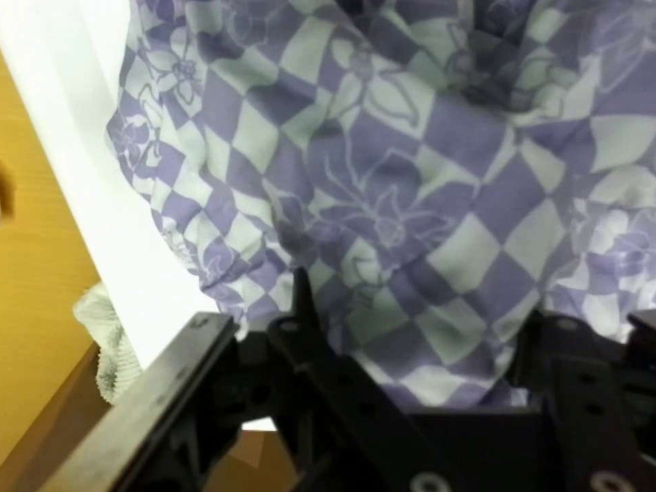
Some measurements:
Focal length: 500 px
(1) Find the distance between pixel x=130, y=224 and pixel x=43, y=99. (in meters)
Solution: About 0.071m, straight-line.
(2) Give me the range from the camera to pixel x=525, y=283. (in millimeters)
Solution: I'd say 124mm.
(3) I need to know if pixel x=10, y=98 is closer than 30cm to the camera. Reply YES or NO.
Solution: NO
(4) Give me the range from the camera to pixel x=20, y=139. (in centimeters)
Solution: Depth: 41.6cm.
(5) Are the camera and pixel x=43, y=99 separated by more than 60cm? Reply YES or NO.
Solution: NO
